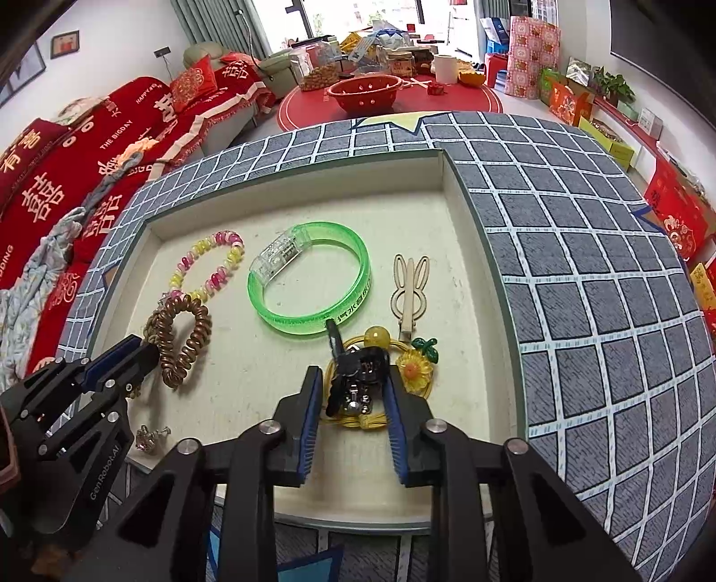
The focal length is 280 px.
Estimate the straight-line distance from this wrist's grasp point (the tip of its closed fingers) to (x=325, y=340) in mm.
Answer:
28

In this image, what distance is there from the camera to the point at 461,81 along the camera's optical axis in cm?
61.0

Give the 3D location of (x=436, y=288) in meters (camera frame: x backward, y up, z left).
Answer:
(-0.150, 0.010, -0.048)

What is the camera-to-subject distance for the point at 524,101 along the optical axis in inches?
53.66

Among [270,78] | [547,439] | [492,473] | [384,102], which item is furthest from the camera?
[270,78]

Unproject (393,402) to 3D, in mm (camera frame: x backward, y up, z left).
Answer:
(-86, -32, -14)

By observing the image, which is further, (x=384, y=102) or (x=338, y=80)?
(x=338, y=80)

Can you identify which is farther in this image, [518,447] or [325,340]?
[325,340]

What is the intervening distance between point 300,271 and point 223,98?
1.779m

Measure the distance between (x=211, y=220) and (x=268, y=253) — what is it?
0.101 m

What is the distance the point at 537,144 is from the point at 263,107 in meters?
2.185

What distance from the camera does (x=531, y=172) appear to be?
0.610ft

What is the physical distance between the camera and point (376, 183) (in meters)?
0.187

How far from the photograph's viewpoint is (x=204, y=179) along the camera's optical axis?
30.0 cm

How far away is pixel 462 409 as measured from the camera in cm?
11.6

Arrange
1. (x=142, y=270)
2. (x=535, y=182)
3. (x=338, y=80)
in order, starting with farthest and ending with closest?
(x=338, y=80)
(x=142, y=270)
(x=535, y=182)

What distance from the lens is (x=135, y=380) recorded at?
125 mm

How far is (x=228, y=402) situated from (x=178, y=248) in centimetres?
16.9

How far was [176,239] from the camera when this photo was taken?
23.3cm

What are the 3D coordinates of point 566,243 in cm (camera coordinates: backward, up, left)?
(-14.6, 4.4, -15.1)

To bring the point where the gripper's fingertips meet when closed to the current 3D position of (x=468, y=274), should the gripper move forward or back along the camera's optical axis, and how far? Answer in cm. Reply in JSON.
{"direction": "forward", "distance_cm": 2.0}

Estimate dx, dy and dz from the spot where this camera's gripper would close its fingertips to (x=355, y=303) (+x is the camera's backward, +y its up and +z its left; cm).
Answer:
(-1.5, 3.8, -0.2)

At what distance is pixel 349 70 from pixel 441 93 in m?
0.479

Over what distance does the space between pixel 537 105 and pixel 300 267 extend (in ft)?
7.853

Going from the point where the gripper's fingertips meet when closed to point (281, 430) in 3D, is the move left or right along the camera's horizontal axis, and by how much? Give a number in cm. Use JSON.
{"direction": "left", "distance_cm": 2.0}

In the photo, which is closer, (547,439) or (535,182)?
(547,439)

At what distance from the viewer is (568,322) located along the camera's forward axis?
122mm
